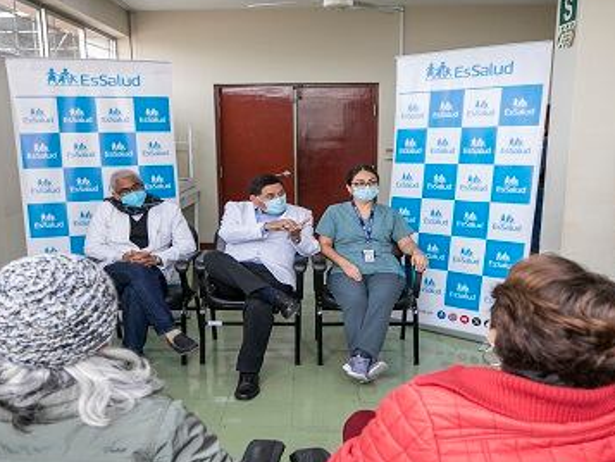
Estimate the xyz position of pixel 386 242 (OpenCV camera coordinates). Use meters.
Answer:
(0.46, 0.07, 3.31)

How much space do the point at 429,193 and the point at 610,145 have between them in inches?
41.4

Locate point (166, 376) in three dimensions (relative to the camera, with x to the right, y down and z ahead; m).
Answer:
(-0.79, 0.81, 3.04)

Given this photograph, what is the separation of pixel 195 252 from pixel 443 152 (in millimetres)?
1665

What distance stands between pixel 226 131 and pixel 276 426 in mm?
4446

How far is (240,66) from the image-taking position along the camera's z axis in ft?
20.5

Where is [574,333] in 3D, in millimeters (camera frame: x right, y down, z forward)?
(411, 159, 871)

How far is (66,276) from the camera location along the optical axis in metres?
0.88

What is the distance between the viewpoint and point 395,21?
617cm

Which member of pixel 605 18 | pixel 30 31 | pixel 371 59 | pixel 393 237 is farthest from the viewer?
pixel 371 59

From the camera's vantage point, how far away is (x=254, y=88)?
632 cm

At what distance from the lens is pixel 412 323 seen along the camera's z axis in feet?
10.9

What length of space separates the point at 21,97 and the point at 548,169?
3251mm

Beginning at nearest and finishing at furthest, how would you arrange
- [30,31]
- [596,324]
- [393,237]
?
1. [596,324]
2. [393,237]
3. [30,31]

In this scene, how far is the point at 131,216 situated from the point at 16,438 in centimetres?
260

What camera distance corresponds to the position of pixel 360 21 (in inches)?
243

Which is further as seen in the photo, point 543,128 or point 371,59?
point 371,59

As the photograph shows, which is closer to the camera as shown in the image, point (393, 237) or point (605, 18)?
point (605, 18)

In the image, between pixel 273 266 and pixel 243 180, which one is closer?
pixel 273 266

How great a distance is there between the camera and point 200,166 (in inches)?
253

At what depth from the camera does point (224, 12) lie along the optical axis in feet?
20.2

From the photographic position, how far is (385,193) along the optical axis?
255 inches

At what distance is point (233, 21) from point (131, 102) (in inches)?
109
